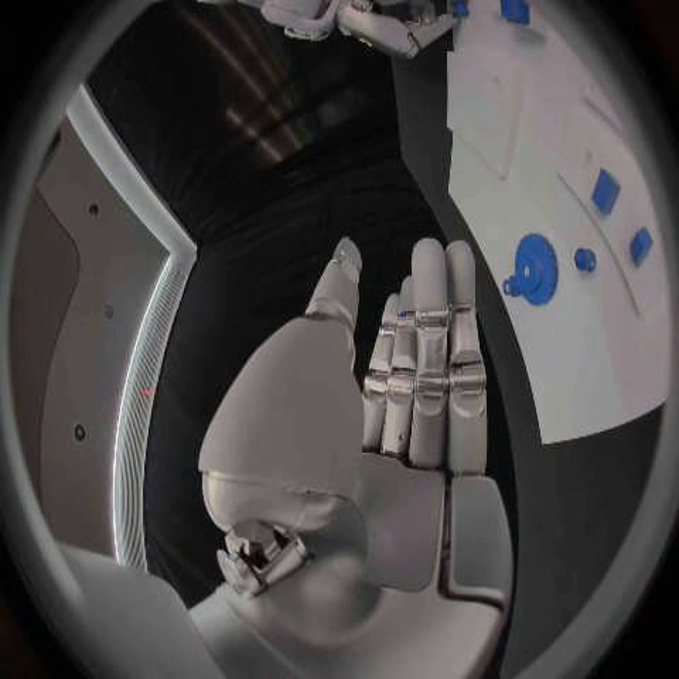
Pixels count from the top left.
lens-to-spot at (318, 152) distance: 38.4 inches.
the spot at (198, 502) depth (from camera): 28.0 inches.
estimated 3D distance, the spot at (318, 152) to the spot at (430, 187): 36.6 inches.
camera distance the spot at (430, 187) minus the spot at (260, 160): -23.8 inches.
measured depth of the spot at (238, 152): 37.0 inches.
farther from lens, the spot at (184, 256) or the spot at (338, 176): The spot at (184, 256).
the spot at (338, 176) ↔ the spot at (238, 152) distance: 27.6 inches.
